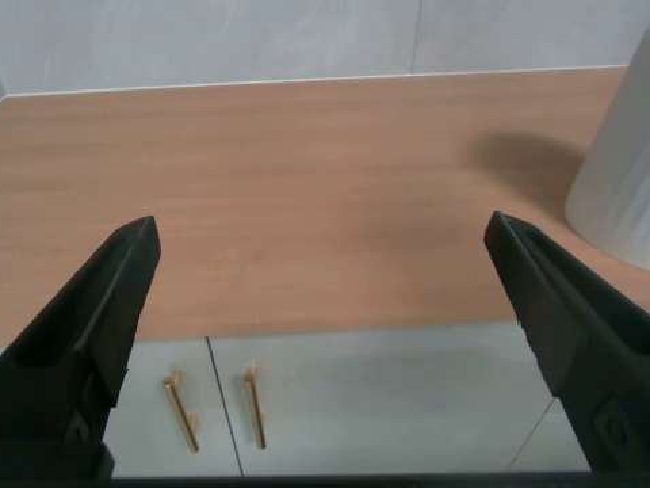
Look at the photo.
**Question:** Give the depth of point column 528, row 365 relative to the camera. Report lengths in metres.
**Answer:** ~0.501 metres.

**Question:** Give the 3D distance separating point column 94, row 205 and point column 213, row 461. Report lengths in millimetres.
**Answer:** ~392 millimetres.

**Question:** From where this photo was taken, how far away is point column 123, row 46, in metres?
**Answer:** ~0.782 metres.

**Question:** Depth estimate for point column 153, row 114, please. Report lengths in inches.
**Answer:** ~29.3 inches.

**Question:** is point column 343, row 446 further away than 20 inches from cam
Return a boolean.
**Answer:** True

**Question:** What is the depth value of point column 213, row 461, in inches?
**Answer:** ~24.3 inches.

